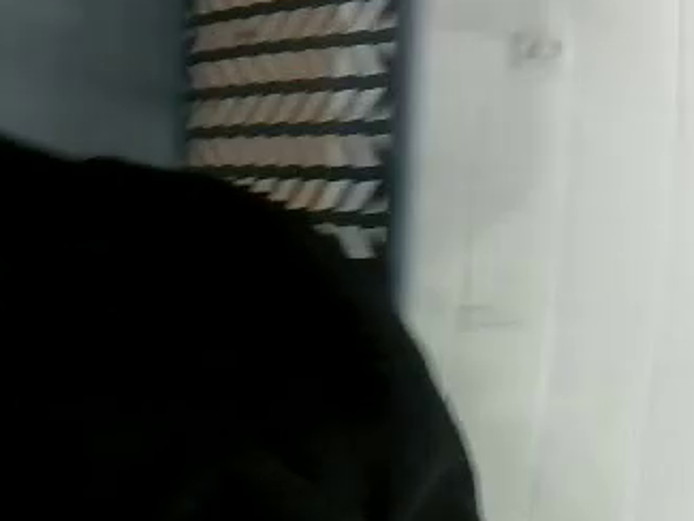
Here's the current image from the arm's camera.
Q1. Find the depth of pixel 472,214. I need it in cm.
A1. About 149.9 cm from the camera.

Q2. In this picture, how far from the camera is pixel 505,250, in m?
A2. Roughly 1.453 m.

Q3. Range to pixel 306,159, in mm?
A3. It's 304 mm away.

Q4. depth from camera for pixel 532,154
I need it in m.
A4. Depth: 1.425 m.

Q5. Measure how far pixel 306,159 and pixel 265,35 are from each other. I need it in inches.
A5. ~2.4 in

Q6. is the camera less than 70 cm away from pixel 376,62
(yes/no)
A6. Yes

